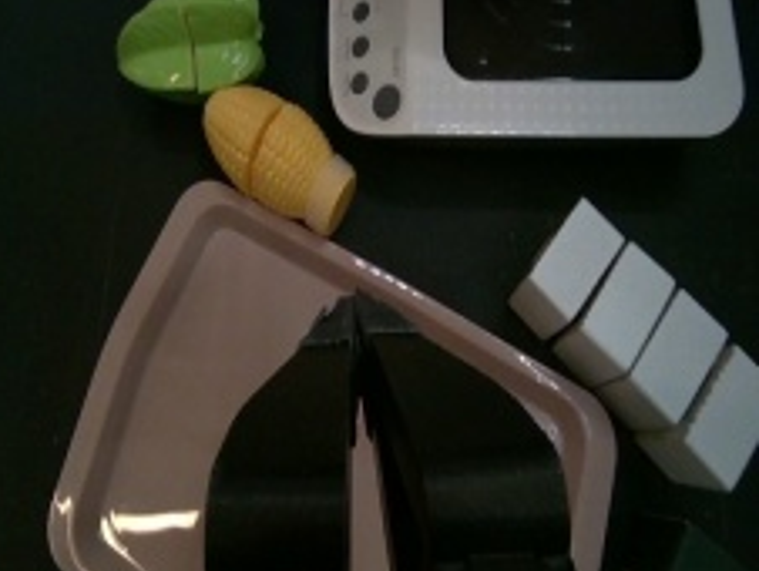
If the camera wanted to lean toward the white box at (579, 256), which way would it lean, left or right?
right
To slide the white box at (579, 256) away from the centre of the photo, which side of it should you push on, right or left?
left
